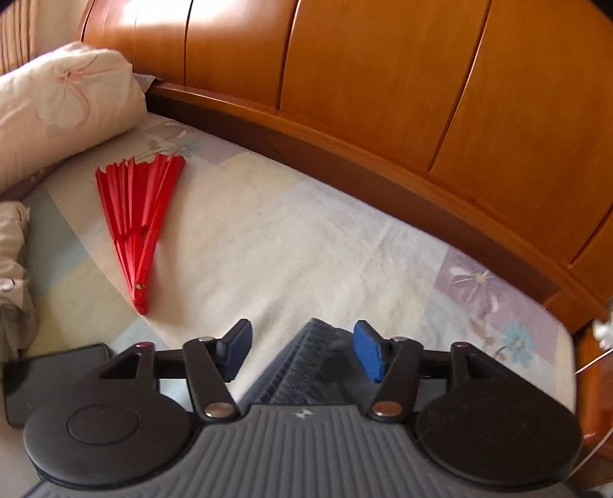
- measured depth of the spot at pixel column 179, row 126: 49cm
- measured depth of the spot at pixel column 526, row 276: 32cm
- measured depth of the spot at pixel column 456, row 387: 6cm
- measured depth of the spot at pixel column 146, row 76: 49cm
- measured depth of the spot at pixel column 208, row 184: 39cm
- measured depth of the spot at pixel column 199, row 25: 39cm
